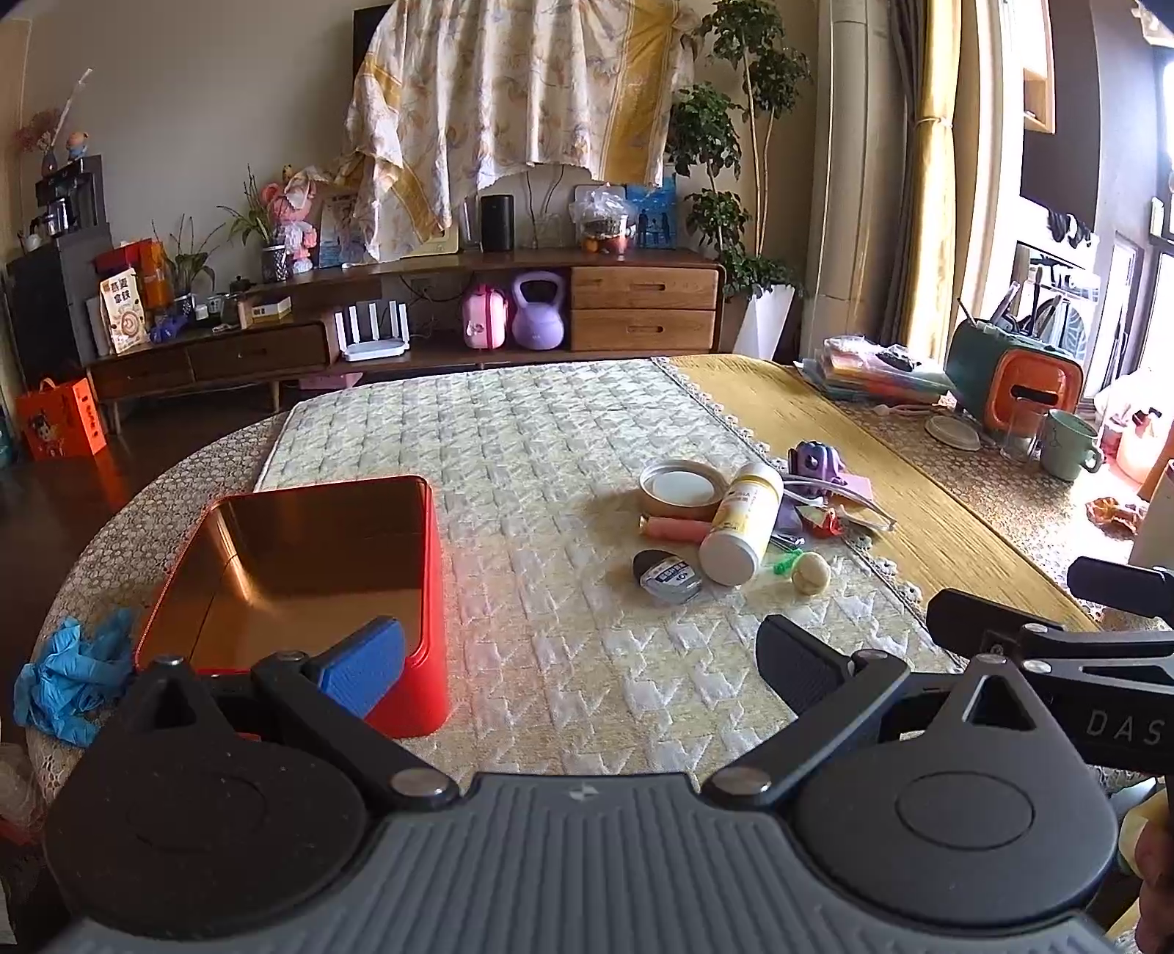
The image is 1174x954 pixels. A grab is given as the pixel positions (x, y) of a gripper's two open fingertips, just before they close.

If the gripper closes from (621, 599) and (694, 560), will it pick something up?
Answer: No

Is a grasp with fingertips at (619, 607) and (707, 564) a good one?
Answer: No

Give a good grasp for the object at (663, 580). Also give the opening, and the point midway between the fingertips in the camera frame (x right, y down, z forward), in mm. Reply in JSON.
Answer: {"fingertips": [[632, 547], [703, 613]], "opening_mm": 83, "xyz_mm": [60, 63, 384]}

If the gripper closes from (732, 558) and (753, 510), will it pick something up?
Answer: No

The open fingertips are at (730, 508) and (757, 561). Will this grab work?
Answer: No

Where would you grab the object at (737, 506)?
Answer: [[707, 520], [783, 542]]

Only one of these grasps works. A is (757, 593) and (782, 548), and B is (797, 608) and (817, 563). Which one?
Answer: B

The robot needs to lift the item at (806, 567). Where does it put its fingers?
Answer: [[779, 571], [836, 600]]

